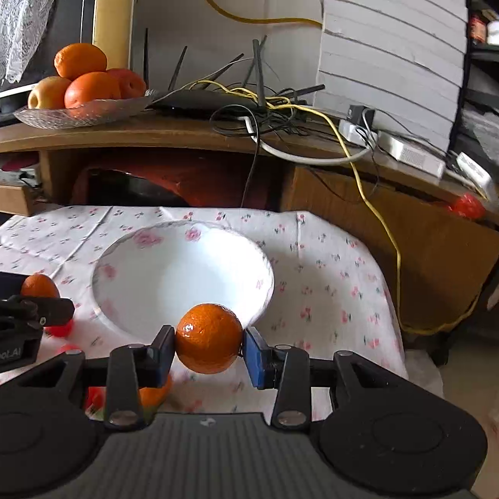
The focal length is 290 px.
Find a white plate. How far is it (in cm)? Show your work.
Pixel: (159, 271)
Endpoints: (93, 293), (270, 264)
Apparent size = sqrt((270 - 93)^2 + (293 - 264)^2) = 179 px
True size ≈ 17.9 cm
Distance = focal length * true size / apparent size = 290 * 17.9 / 179 = 29.0 cm
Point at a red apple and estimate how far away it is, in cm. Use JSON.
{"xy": [133, 87], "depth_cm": 39.4}
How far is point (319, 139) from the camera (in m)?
0.396
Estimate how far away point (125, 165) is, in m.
0.469
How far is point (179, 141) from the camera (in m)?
0.355
